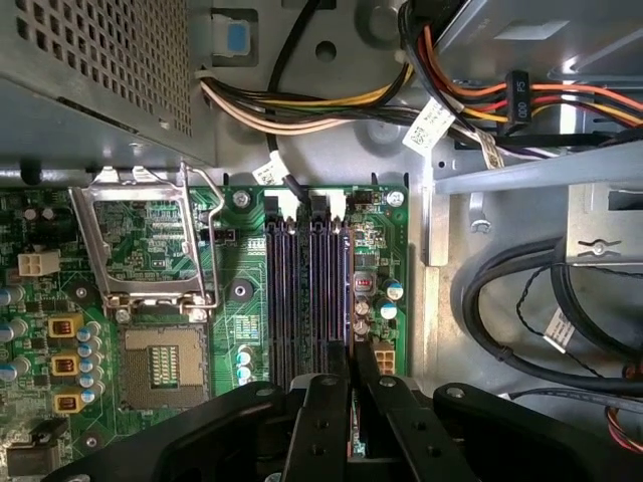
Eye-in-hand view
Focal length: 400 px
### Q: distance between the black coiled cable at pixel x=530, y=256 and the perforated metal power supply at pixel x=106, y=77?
Estimated: 7.7 in.

